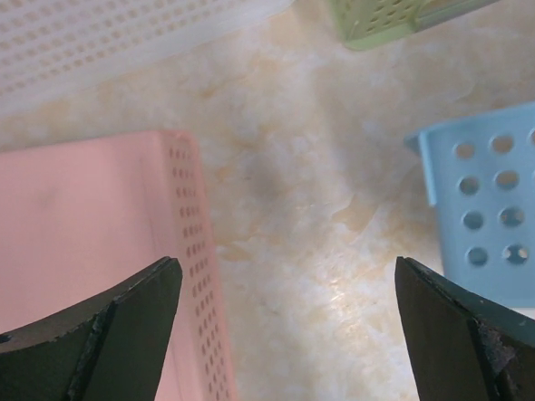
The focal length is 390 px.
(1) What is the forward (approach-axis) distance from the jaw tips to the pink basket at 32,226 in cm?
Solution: 8.4
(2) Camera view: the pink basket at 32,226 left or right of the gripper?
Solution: left
